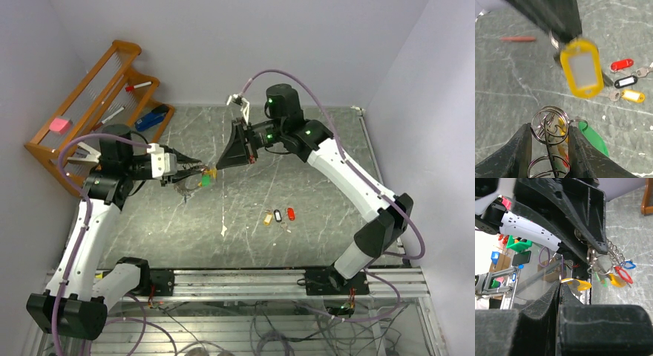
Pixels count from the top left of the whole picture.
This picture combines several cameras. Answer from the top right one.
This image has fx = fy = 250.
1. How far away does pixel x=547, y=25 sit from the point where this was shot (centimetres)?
13.5
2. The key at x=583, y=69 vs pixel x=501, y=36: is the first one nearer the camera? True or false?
True
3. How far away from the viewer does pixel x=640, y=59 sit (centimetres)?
54.2
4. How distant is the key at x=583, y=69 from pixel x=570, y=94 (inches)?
16.7
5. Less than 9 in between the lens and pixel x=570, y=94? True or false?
False
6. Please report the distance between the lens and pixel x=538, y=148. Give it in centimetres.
52.5
